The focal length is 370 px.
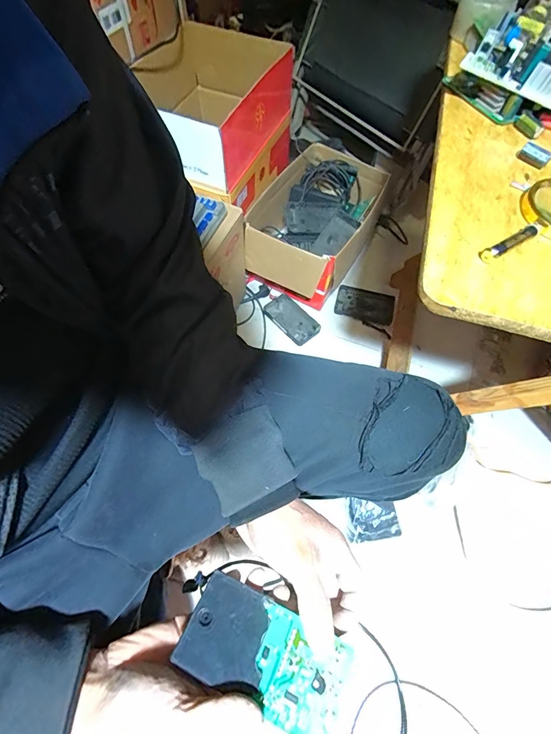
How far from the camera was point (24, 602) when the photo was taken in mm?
311

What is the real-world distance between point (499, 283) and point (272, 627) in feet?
1.218

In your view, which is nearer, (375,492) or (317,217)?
(375,492)

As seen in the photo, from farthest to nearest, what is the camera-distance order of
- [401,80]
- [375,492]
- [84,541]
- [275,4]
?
[275,4] → [401,80] → [375,492] → [84,541]

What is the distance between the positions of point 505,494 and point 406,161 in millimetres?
881

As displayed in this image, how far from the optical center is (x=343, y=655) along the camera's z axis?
27.6cm

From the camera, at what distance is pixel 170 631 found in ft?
1.025

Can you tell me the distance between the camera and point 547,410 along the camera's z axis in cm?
87.0

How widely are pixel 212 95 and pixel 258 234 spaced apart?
43.4 centimetres

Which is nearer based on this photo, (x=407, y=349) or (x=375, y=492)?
(x=375, y=492)

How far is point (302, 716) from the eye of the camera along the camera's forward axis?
257 mm

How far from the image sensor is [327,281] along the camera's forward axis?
900 millimetres

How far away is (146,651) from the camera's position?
0.296m

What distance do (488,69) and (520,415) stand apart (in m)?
0.730

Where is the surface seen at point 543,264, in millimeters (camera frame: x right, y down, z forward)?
(275, -106, 377)

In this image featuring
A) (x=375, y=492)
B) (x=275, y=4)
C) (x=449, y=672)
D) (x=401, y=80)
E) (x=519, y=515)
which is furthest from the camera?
(x=275, y=4)

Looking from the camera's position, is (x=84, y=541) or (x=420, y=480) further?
(x=420, y=480)

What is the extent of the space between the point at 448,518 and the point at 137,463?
67.9 cm

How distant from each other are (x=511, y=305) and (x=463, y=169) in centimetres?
19.6

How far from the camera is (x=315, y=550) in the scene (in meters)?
0.294

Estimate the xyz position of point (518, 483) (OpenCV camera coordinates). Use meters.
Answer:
(0.532, 0.256, 0.801)

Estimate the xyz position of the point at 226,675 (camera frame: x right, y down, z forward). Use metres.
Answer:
(-0.036, 0.226, 0.268)

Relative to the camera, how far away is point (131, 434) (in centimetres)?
34.0
